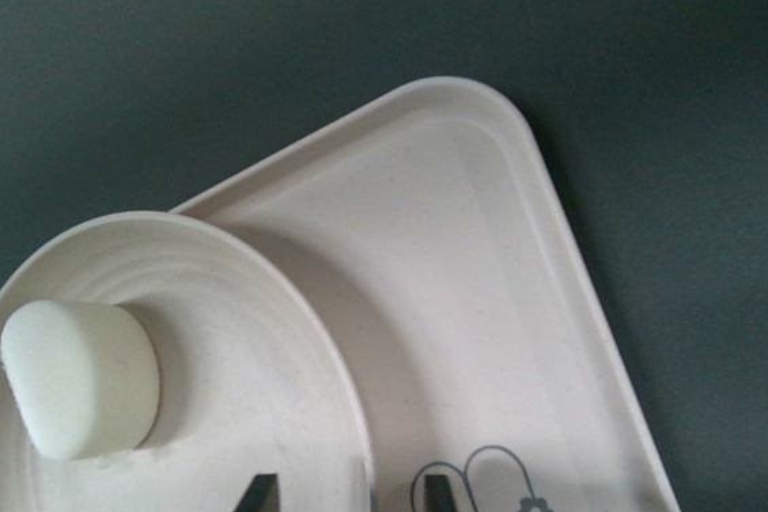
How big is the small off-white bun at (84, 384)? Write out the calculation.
True size ≈ 5.7 cm
Edges: (64, 302), (102, 454)
Size in the image = √((102 - 64)² + (454 - 302)²) = 157 px
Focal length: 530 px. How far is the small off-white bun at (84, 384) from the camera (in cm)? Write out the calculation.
Distance from the camera = focal length × true size / size in the image = 530 × 5.7 / 157 = 19.2 cm
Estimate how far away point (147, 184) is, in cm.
22.5
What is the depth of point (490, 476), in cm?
17.0
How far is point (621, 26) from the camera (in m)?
0.163
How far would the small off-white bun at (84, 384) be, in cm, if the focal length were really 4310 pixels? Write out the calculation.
Distance from the camera = focal length × true size / size in the image = 4310 × 5.7 / 157 = 156.5 cm
